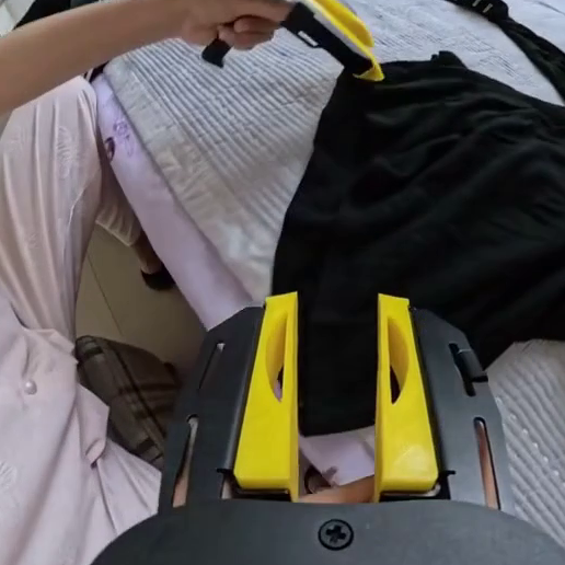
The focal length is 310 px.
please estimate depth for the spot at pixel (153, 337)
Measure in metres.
0.75
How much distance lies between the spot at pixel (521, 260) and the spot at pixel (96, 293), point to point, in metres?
0.98
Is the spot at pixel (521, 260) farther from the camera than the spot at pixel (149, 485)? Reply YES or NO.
NO
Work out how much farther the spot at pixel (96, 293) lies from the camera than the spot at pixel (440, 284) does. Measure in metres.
0.62
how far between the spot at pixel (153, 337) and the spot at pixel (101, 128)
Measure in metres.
0.51
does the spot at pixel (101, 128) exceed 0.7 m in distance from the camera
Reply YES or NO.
NO
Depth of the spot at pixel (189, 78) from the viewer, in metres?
0.37
